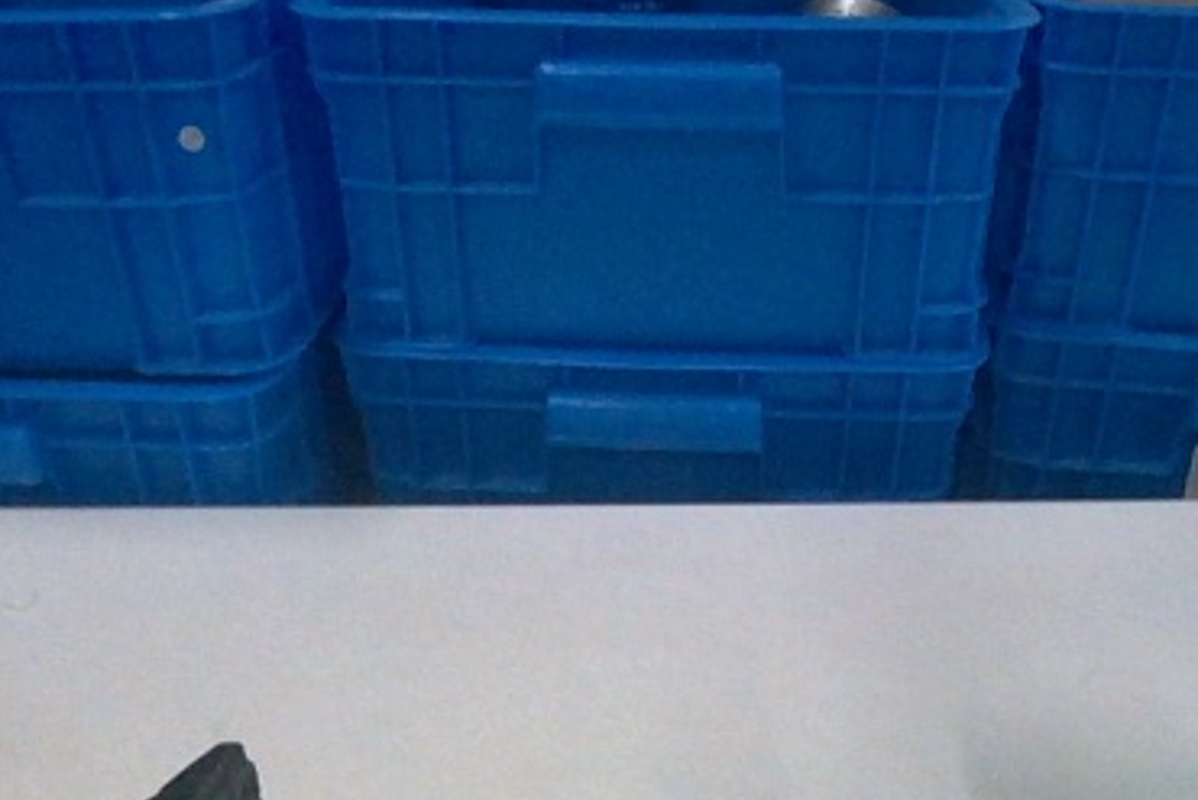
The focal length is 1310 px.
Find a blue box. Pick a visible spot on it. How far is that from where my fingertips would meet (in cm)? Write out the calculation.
Where the fingertips would meet: pixel (808, 764), depth ≈ 10.0 cm
Blue box: pixel (733, 173), depth ≈ 57.3 cm
Forward = object depth - fingertip depth = 57.3 - 10.0 = 47.3 cm
Right of the fingertips ≈ 0.8 cm
Down from the fingertips ≈ -15.2 cm
Straight-line distance = √(forward² + right² + down²) = √(47.3² + 0.8² + (-15.2)²) = 49.7 cm
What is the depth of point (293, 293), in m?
0.59
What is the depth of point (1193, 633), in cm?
52.2
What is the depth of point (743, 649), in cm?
51.3
